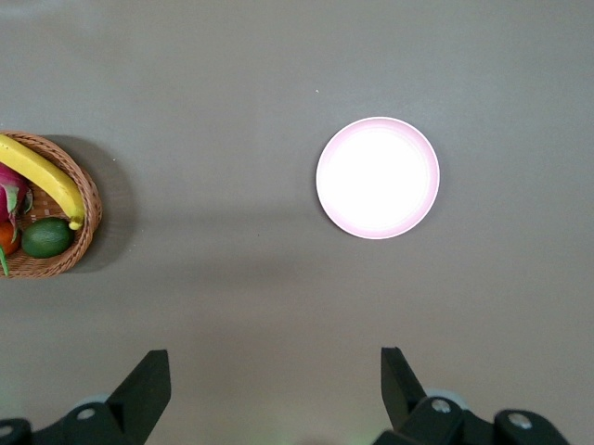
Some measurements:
1. So is point <574, 104> further from the camera than 0.2 m, would you say? (yes/no)
Yes
2. So is the banana at <41, 179> further from the camera than 0.8 m, would you say? (yes/no)
No
3. So is point <23, 219> further from the camera than 1.1 m, would you say? (yes/no)
No
4. So is point <340, 398> further from the camera than 1 m, would you say? (yes/no)
No
